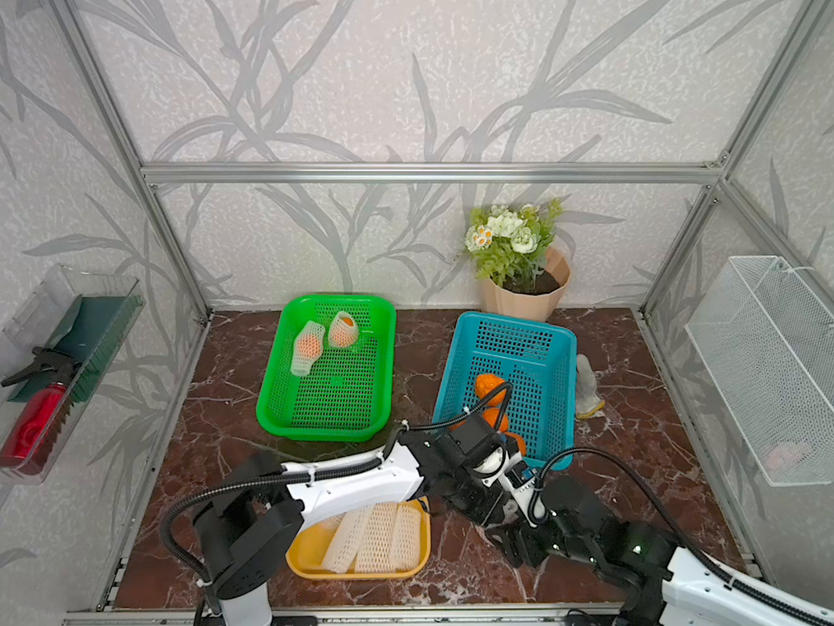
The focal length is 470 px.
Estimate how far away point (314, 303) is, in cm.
111.8
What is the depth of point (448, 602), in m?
0.790
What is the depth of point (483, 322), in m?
1.079
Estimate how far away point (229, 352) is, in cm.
114.6
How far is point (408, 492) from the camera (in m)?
0.581
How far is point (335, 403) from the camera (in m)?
1.038
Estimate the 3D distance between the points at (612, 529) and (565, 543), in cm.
7.4
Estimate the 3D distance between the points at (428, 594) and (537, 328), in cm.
58.8
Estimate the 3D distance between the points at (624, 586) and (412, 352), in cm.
68.5
